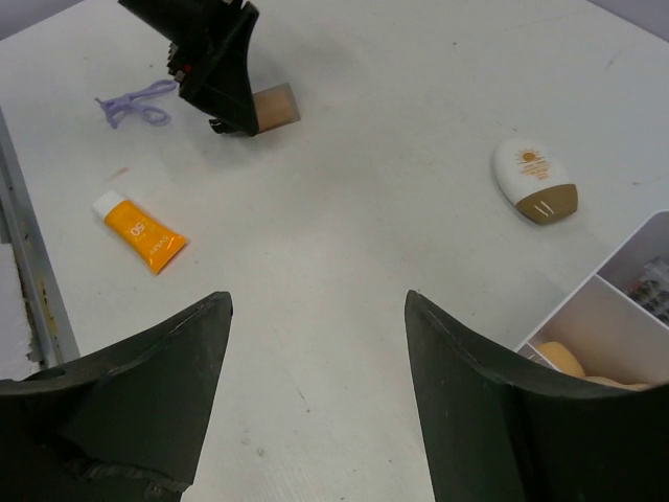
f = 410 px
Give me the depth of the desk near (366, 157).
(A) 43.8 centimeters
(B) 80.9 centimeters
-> (A)
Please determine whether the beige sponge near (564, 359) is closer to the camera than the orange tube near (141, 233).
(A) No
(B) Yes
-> (B)
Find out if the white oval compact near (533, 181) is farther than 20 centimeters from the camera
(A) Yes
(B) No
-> (A)
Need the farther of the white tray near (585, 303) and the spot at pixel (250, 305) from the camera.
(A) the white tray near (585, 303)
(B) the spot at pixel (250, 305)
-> (B)
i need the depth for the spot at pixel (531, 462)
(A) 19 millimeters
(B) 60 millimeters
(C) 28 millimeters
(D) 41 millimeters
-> (B)
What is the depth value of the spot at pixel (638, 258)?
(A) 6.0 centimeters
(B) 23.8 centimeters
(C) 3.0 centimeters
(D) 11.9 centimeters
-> (B)
